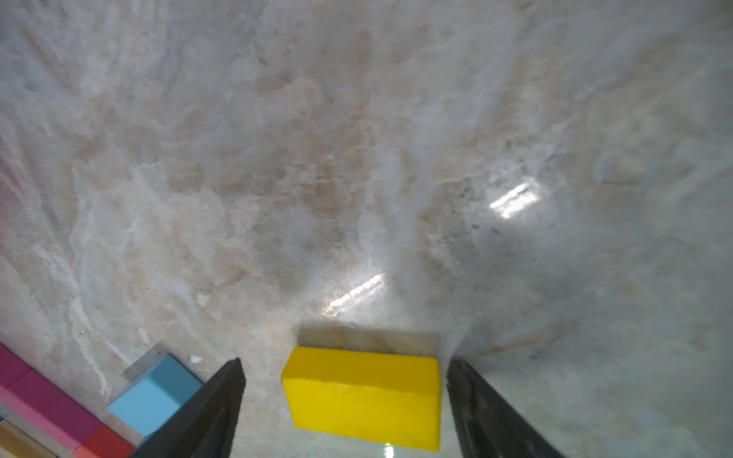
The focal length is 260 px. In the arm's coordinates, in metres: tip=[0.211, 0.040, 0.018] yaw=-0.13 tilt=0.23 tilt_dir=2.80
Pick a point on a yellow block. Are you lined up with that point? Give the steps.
Yellow block: at (370, 396)
Spot straight below the gripper: (352, 375)
Offset right in the image ≈ 0.006 m
Offset up in the image ≈ -0.003 m
Image right, in the arm's axes = (cos(yaw), sin(yaw)) = (cos(-0.13), sin(-0.13)) = (0.992, -0.130)
Image up, in the arm's axes = (-sin(yaw), cos(yaw)) = (0.130, 0.992)
Move = offset right · image right + offset up · image up = 0.006 · (0.992, -0.130) + (-0.003) · (0.130, 0.992) = (0.006, -0.004) m
Goal = tip + move = (0.211, 0.040) + (0.006, -0.004) = (0.217, 0.036) m
Length of the move = √(0.006² + (-0.004)²) = 0.007 m
Lined up (within 0.02 m)? 0.007 < 0.02, so yes
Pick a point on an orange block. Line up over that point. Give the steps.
Orange block: at (113, 444)
Spot straight below the gripper: (352, 375)
Offset right in the image ≈ -0.187 m
Offset up in the image ≈ -0.134 m
Image right, in the arm's axes = (cos(yaw), sin(yaw)) = (cos(-0.13), sin(-0.13)) = (0.992, -0.130)
Image up, in the arm's axes = (-sin(yaw), cos(yaw)) = (0.130, 0.992)
Move = offset right · image right + offset up · image up = -0.187 · (0.992, -0.130) + (-0.134) · (0.130, 0.992) = (-0.203, -0.109) m
Goal = tip + move = (0.211, 0.040) + (-0.203, -0.109) = (0.008, -0.069) m
Length of the move = √((-0.203)² + (-0.109)²) = 0.230 m
Lined up already (within 0.02 m)? 0.230 ≥ 0.02, so no
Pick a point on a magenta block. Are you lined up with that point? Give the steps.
Magenta block: at (54, 412)
Spot straight below the gripper: (352, 375)
Offset right in the image ≈ -0.216 m
Offset up in the image ≈ -0.101 m
Image right, in the arm's axes = (cos(yaw), sin(yaw)) = (cos(-0.13), sin(-0.13)) = (0.992, -0.130)
Image up, in the arm's axes = (-sin(yaw), cos(yaw)) = (0.130, 0.992)
Move = offset right · image right + offset up · image up = -0.216 · (0.992, -0.130) + (-0.101) · (0.130, 0.992) = (-0.227, -0.072) m
Goal = tip + move = (0.211, 0.040) + (-0.227, -0.072) = (-0.016, -0.032) m
Length of the move = √((-0.227)² + (-0.072)²) = 0.238 m
Lined up (within 0.02 m)? 0.238 ≥ 0.02, so no
